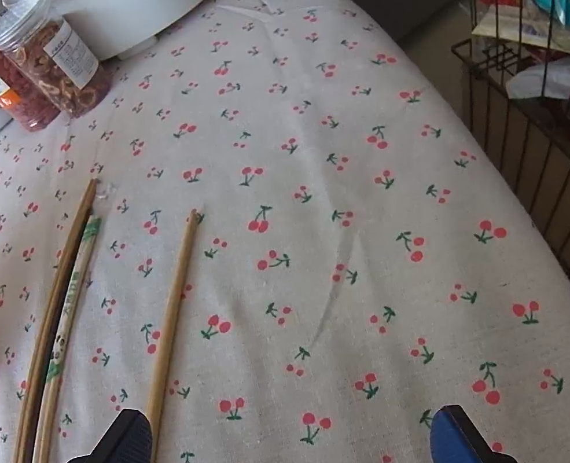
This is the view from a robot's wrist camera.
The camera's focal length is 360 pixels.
1. Need to know if the single chopstick near (166, 346) is further from the camera than the surface at (299, 407). Reply YES or NO.
YES
2. Taking the surface at (21, 396) as the reference, how far behind it is the surface at (152, 120) in depth, in centimeters? Roughly is fine.
9
3. Please report the distance between the lens and the surface at (486, 68). Give it in centimeters. Roughly is fine.
39
4. From where this photo was taken, how far away is the surface at (267, 451), in centimeters? Roughly is fine.
18
5. Give me the range from the camera to the surface at (298, 145). Give it in centimeters. Roughly is fine.
27
